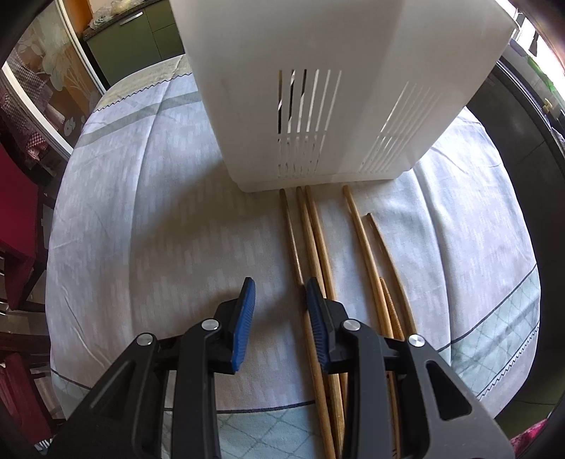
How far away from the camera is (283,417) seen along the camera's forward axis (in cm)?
10.2

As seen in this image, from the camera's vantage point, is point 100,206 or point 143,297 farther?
point 100,206

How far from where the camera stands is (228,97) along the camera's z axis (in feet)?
0.22

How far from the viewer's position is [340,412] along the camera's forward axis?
0.331ft

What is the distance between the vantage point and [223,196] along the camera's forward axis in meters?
0.15

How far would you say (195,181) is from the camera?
152 mm

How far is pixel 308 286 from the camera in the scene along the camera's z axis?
0.12 m

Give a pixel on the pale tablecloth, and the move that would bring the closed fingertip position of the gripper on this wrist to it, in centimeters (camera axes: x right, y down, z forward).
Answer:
(159,229), offset (-8.8, -3.6, 1.0)

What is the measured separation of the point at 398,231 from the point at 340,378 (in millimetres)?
110

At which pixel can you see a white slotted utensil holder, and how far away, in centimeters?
(318, 88), 6.8 centimeters

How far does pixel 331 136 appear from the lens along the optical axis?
0.319ft

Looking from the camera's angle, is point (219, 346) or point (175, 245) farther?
point (175, 245)

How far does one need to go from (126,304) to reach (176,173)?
0.11 m

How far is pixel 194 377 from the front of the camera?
0.171ft

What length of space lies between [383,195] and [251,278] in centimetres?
11.3

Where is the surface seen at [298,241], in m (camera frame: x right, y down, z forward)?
(0.011, 0.006, 0.137)

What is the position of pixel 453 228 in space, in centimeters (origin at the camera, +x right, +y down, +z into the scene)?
(14.7, -0.2, 14.3)

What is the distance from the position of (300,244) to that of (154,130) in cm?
17.8
